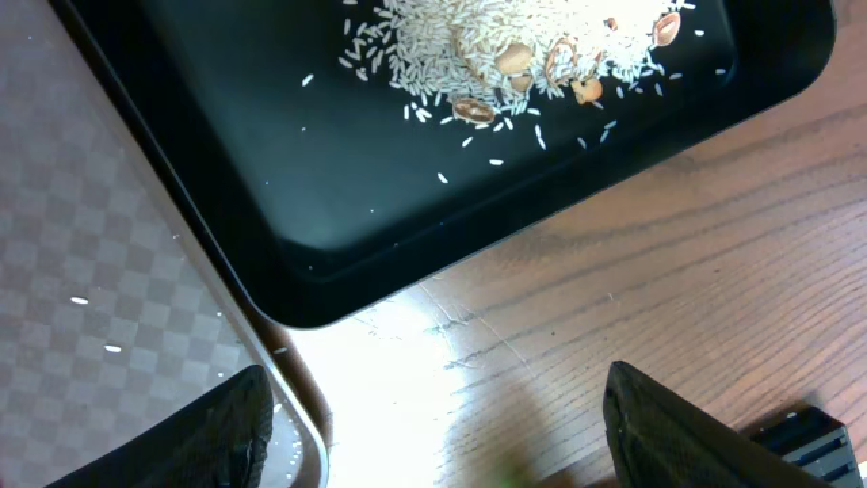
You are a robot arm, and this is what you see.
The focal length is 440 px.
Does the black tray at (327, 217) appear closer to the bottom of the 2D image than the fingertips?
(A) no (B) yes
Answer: (A) no
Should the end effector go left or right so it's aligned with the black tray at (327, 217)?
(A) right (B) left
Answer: (B) left
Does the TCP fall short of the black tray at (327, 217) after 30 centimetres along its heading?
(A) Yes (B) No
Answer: (B) No
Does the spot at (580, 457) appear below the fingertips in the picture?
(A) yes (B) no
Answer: (A) yes
